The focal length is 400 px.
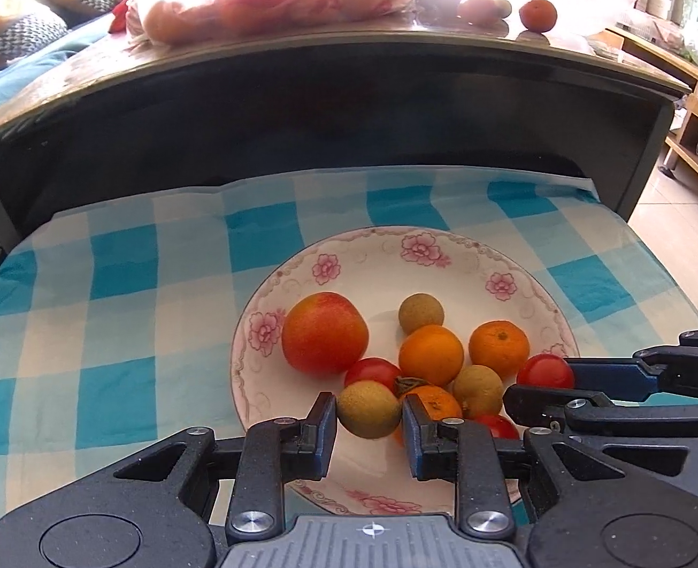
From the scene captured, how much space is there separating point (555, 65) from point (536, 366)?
0.23 meters

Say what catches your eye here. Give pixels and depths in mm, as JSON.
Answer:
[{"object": "dark table", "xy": [320, 89], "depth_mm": 246}, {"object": "small tan-green round fruit", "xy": [368, 409], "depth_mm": 141}, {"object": "blue-and-white checked cloth", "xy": [123, 292], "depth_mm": 256}, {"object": "large red-orange fruit", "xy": [324, 332], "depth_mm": 189}, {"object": "flowered white plate", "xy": [417, 248], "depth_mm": 256}]

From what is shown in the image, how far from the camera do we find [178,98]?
0.730 feet

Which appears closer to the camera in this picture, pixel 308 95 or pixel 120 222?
pixel 308 95

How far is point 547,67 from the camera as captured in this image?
0.24m

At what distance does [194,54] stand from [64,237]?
173mm

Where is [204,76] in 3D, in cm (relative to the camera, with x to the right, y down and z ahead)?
(-8.9, -12.7, 20.9)

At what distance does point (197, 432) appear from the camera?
95mm

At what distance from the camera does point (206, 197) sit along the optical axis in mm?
280

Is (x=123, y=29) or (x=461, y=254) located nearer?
(x=461, y=254)

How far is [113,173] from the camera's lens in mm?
249

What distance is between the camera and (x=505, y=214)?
315 mm

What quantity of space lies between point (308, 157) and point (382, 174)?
0.06 metres

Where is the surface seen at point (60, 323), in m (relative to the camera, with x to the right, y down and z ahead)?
(-0.208, 0.024, 0.232)

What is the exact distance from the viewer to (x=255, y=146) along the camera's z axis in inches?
10.53

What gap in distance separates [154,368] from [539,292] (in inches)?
9.29

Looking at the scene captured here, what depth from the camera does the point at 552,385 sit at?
15.3 centimetres

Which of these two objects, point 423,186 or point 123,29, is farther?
point 123,29
